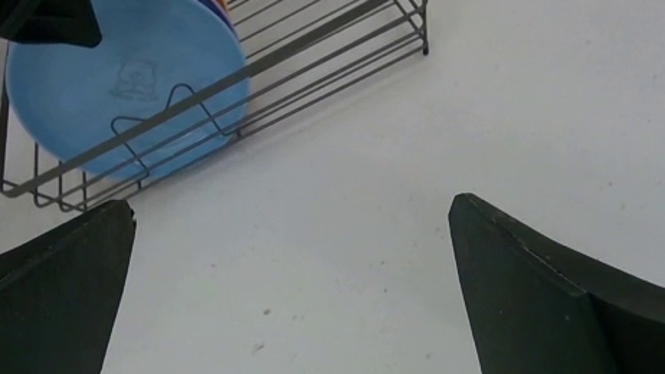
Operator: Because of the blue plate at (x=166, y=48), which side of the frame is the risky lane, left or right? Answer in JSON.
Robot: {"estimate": "left"}
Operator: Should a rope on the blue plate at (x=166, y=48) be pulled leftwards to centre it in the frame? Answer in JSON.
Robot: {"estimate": "no"}
